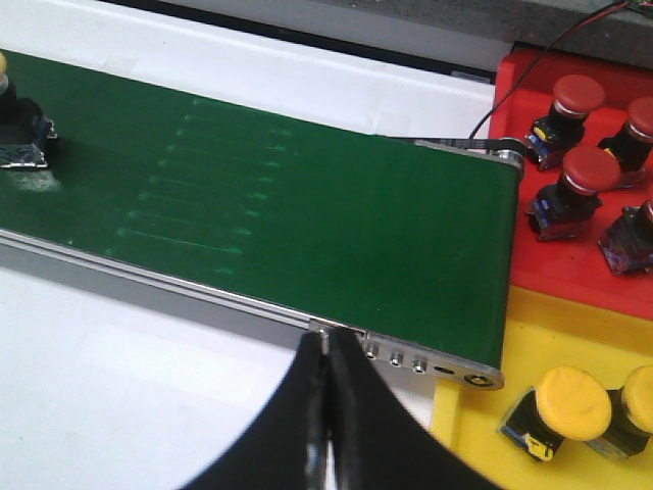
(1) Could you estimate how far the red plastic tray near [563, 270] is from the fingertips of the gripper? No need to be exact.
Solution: About 0.33 m.
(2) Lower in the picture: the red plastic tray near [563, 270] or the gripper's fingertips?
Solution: The gripper's fingertips are lower in the picture.
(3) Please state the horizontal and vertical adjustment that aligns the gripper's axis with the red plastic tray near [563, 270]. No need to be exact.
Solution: The sideways and vertical offset from the gripper's axis to the red plastic tray near [563, 270] is 0.18 m to the right and 0.09 m down.
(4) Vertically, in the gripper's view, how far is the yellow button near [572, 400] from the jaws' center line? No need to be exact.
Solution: Go 0.10 m down.
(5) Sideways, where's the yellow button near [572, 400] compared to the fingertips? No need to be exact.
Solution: Should be 0.12 m to the right.
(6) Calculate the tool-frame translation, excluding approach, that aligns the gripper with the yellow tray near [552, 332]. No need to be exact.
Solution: The sideways and vertical offset from the gripper's axis to the yellow tray near [552, 332] is 0.16 m to the right and 0.12 m down.
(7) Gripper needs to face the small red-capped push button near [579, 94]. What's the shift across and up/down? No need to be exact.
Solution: 0.19 m to the right and 0.03 m up to line up with the small red-capped push button near [579, 94].
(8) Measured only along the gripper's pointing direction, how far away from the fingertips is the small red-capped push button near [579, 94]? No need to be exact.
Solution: About 0.30 m.
